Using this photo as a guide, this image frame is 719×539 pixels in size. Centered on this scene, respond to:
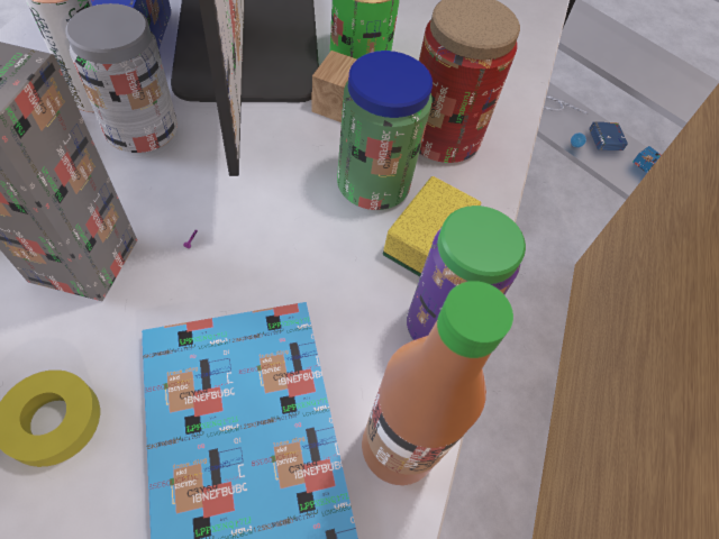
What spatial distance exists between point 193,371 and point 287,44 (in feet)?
1.408

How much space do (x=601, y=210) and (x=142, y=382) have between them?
128.1 cm

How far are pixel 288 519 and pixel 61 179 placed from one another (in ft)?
0.938

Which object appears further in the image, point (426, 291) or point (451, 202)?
point (451, 202)

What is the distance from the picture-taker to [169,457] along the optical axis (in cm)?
39.8

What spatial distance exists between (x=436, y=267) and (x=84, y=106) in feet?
1.427

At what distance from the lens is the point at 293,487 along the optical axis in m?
0.394

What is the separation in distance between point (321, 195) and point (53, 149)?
0.257 metres

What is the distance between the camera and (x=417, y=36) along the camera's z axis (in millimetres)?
714

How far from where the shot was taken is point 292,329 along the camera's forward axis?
1.512 feet

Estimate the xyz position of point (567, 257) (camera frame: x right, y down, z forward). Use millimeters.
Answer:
(506, -29, 1316)

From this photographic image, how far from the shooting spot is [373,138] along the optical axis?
18.32 inches

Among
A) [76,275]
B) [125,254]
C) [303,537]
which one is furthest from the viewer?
[125,254]

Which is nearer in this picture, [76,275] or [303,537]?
[303,537]

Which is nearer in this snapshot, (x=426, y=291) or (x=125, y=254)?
(x=426, y=291)

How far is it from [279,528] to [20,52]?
1.161 ft

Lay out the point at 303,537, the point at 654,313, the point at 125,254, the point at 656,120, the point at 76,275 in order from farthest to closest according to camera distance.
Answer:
the point at 656,120, the point at 654,313, the point at 125,254, the point at 76,275, the point at 303,537

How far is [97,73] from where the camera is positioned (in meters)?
0.476

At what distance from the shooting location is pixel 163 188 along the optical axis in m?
0.545

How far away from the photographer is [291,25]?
0.687m

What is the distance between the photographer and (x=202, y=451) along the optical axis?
402 mm

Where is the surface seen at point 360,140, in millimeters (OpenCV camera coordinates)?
(0, -113, 475)

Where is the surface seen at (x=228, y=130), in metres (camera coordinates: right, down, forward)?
(-0.098, -0.104, 0.407)
